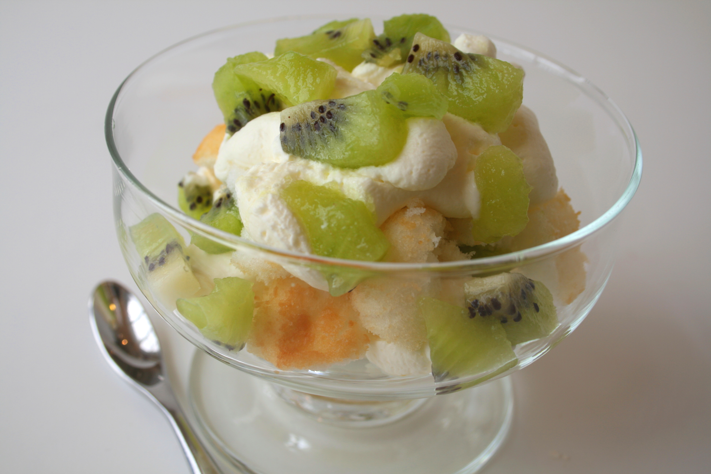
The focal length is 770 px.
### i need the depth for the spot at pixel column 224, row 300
Depth: 14.9 centimeters.

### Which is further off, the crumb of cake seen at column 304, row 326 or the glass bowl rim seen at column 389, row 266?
It would be the crumb of cake.

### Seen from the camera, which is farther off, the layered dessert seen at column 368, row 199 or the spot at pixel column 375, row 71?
Farther: the spot at pixel column 375, row 71

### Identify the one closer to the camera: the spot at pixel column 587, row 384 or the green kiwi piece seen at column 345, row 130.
Going with the green kiwi piece seen at column 345, row 130.

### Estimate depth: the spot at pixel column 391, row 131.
Approximately 15.6 centimeters.

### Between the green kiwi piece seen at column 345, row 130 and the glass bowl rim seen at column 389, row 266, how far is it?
Best guess: 3.8 centimeters.

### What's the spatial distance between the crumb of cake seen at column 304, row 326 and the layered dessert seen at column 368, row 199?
Best guess: 2.9 centimeters.

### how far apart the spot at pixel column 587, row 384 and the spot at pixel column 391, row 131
About 10.3 centimeters, straight-line.

